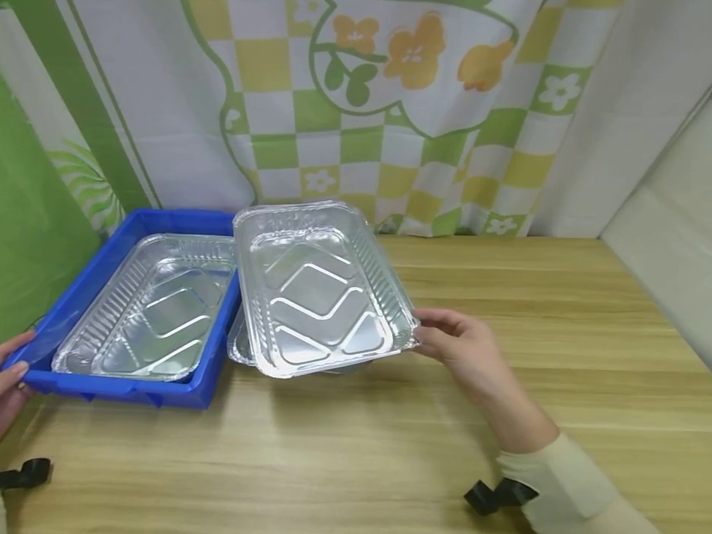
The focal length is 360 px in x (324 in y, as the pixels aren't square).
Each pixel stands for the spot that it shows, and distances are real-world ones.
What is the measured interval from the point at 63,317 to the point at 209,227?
0.909ft

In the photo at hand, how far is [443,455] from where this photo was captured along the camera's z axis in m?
0.450

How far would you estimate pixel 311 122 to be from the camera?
56.6 cm

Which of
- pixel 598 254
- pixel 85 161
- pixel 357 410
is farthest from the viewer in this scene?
pixel 598 254

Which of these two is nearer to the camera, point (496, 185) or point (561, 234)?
point (496, 185)

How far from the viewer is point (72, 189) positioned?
647 mm

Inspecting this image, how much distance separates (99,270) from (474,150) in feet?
2.188

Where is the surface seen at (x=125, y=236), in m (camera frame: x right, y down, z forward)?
(-0.405, -0.060, 0.604)

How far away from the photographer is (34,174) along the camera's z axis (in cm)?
50.2

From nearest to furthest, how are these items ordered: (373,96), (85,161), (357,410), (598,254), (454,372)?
(454,372) → (357,410) → (373,96) → (85,161) → (598,254)

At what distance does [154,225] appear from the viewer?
0.656m

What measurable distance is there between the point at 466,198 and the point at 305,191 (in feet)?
1.051

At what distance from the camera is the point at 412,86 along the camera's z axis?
0.550 metres

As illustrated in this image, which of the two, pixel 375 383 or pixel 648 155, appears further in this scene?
pixel 648 155

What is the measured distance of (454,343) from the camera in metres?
0.404

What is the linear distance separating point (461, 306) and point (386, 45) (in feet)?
1.474

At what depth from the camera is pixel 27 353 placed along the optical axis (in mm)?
424

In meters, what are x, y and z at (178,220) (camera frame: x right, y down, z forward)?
(-0.332, -0.097, 0.650)

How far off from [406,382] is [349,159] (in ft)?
1.346

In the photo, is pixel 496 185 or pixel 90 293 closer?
pixel 90 293

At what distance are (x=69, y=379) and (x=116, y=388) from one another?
0.060 meters

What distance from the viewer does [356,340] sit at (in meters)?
0.487

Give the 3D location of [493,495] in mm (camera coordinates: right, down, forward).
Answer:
(138, 254, 377)
